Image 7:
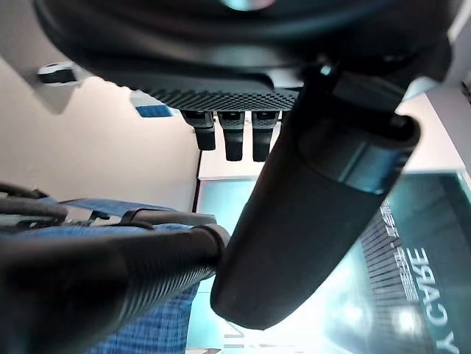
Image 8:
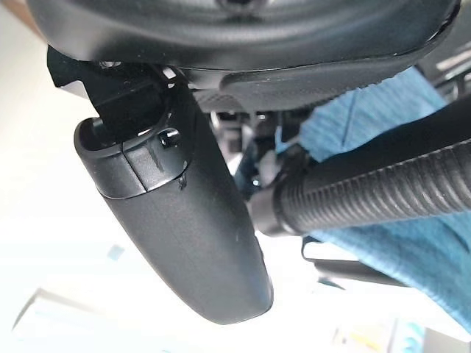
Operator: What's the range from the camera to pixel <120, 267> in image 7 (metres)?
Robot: 0.08 m
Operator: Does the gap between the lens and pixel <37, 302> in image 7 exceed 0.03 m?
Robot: yes
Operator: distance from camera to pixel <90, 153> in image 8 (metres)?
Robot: 0.06 m
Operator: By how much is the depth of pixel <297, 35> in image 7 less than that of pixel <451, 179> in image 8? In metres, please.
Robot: 0.06 m
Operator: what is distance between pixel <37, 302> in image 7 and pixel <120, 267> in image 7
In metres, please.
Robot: 0.02 m
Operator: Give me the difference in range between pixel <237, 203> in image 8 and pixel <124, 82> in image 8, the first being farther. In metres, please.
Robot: 0.02 m
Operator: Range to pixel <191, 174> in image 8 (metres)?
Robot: 0.06 m
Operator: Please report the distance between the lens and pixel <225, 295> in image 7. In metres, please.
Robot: 0.07 m
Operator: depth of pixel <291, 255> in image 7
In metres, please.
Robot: 0.06 m
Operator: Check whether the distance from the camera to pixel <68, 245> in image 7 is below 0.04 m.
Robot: no
